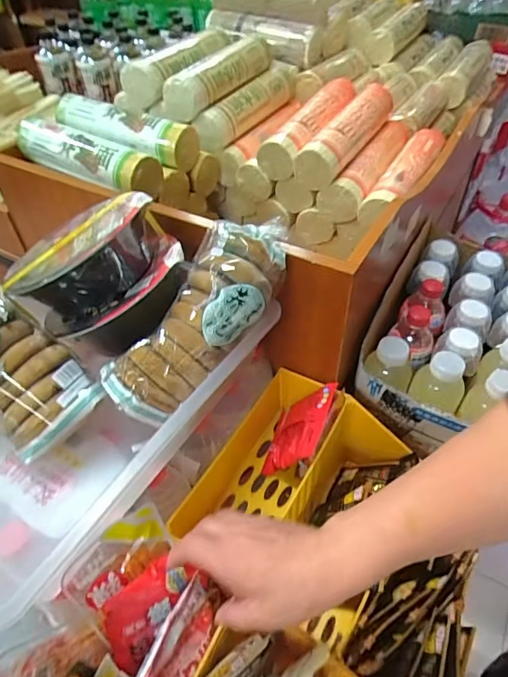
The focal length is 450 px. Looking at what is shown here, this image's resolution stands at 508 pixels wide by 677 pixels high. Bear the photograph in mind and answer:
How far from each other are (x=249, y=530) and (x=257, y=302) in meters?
0.201

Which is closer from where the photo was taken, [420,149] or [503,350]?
[503,350]

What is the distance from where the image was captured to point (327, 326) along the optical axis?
23.36 inches

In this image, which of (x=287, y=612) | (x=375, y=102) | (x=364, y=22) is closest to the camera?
(x=287, y=612)

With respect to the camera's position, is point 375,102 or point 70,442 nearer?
point 70,442

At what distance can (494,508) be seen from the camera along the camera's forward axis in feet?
0.925

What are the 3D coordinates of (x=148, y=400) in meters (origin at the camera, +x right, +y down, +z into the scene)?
(-0.097, 0.057, 0.415)

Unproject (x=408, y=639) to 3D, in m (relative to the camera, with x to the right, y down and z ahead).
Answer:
(0.163, 0.316, 0.472)

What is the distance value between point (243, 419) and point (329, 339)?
159mm

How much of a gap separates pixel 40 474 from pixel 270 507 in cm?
26.1

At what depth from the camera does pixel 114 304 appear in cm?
44.7

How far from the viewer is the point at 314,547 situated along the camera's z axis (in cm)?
32.1

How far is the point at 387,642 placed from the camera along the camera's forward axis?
46.8 centimetres

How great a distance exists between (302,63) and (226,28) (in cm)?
16.9

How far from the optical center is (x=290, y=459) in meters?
0.528

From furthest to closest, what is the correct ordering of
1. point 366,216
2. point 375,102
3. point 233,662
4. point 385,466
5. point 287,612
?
point 375,102, point 366,216, point 385,466, point 233,662, point 287,612

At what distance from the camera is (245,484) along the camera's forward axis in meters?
0.564

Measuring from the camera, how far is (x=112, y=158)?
0.601m

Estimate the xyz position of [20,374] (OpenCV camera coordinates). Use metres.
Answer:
(-0.210, 0.032, 0.405)

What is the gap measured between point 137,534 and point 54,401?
14.0 cm

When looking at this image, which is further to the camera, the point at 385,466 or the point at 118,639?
the point at 385,466

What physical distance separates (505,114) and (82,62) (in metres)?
1.121

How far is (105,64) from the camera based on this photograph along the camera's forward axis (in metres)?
1.002
